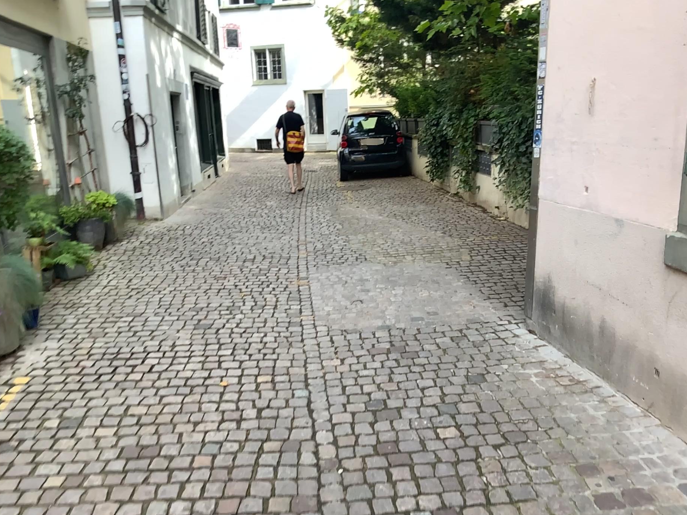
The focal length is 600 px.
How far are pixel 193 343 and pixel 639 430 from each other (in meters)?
2.68

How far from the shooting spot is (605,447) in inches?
102

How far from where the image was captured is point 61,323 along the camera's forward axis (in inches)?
170

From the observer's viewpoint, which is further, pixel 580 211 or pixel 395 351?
pixel 395 351

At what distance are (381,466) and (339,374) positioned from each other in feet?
3.15

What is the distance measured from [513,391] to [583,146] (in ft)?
4.43

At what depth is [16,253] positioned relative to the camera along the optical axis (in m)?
3.77

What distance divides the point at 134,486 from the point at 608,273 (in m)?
2.44

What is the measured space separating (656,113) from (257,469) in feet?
7.67

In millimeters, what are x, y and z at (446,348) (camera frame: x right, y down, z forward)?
(643, 574, 3744)

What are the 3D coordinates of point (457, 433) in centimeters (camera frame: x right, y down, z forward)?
(53, 82, 277)

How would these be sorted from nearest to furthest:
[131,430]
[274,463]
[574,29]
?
[274,463], [131,430], [574,29]

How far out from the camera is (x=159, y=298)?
4.95 meters

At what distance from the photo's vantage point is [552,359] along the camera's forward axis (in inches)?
137

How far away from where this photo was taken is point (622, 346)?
2.98m

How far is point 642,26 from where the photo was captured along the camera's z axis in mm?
2701

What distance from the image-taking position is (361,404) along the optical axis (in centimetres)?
309

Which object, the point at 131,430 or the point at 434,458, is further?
the point at 131,430

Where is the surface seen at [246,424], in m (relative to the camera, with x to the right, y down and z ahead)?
(-0.48, 0.82, 2.92)

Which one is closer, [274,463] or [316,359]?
[274,463]

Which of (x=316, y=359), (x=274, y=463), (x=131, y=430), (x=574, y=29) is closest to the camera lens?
(x=274, y=463)

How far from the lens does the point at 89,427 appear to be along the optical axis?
2876 mm

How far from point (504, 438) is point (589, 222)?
1.26 m
